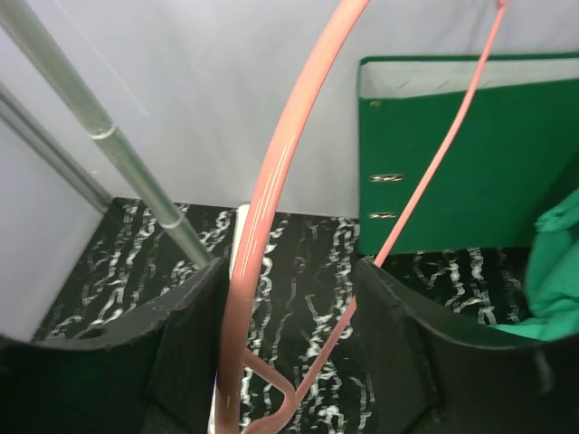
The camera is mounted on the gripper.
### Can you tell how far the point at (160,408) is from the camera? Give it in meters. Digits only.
0.075

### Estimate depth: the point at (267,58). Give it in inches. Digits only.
16.0

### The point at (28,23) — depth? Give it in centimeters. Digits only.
19.9

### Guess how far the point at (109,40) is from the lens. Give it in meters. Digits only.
0.424

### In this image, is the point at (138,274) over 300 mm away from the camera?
yes

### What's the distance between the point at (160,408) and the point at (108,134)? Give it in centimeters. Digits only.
24.4

